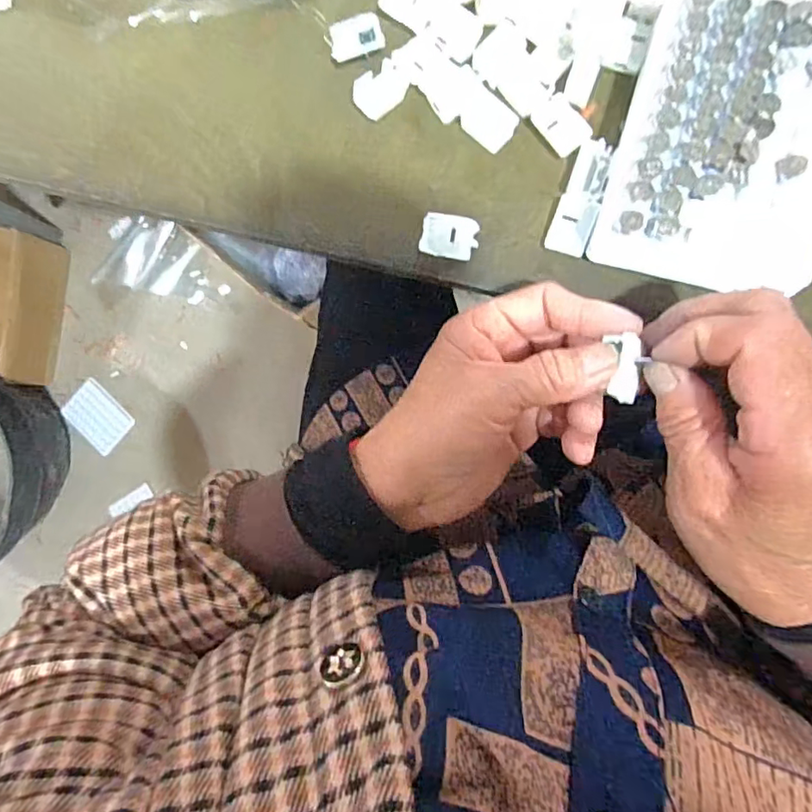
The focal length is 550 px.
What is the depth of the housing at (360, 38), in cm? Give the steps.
Edge pixels: (329, 46), (381, 29)
True span ≈ 2.9 cm
Span in pixels = √((381 - 329)² + (46 - 29)²) = 55 px
Depth = focal length × true span / span in pixels = 550 × 2.9 / 55 = 29.0 cm
